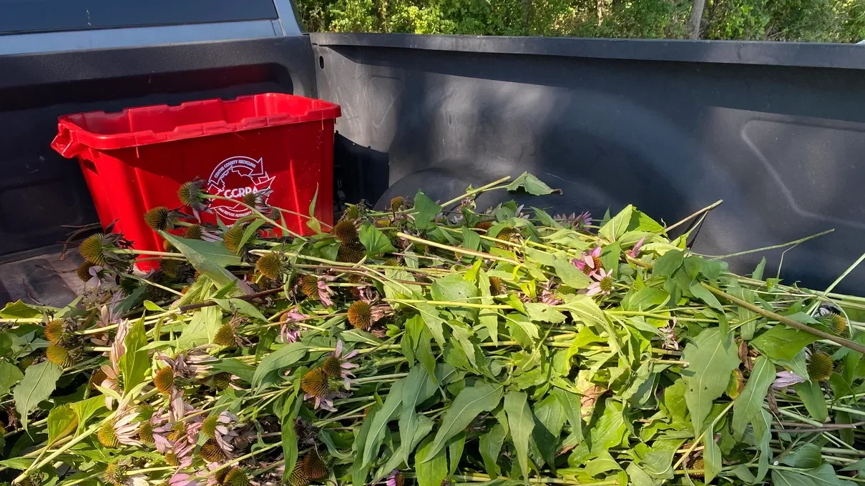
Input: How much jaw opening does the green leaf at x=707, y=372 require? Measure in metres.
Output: 0.052 metres
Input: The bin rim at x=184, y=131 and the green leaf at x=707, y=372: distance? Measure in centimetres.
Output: 89.6 centimetres
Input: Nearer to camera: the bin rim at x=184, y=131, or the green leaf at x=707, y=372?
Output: the green leaf
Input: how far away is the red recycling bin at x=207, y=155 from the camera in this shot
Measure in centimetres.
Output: 129.0 centimetres
